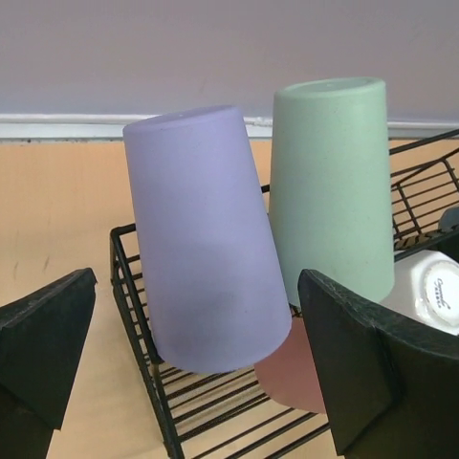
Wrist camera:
Q: tool tip to the rack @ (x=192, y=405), distance please
Give it in inches. Leave out the unit.
A: 13.6
